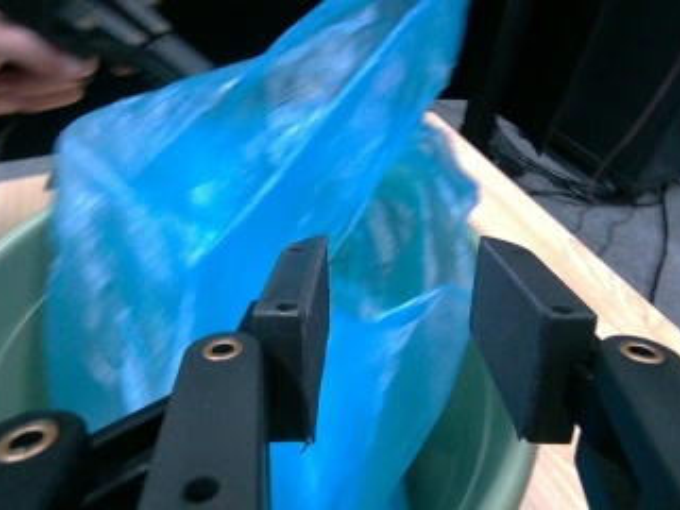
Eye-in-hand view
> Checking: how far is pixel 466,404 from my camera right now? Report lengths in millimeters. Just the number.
191
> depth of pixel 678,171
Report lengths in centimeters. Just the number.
154.7
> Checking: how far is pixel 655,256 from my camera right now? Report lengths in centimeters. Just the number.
138.7
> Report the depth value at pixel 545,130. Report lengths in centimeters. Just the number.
147.2
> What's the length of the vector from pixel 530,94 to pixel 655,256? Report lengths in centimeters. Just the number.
63.8
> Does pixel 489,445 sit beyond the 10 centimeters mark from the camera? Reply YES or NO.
YES.
